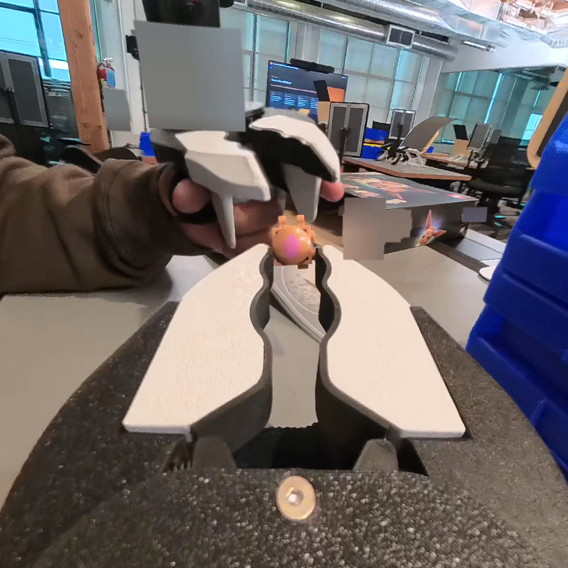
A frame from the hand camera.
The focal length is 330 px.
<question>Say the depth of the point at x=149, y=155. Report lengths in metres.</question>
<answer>About 1.863 m from the camera.</answer>
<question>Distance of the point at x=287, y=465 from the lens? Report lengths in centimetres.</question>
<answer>It's roughly 18.9 cm from the lens.</answer>
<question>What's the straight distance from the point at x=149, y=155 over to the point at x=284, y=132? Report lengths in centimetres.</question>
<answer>About 196.5 cm.</answer>
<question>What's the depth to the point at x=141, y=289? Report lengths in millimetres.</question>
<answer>Estimated at 345 mm.</answer>
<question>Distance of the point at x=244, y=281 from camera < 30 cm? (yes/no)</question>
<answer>Yes.</answer>
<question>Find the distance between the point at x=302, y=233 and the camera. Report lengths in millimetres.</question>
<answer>The depth is 133 mm.</answer>
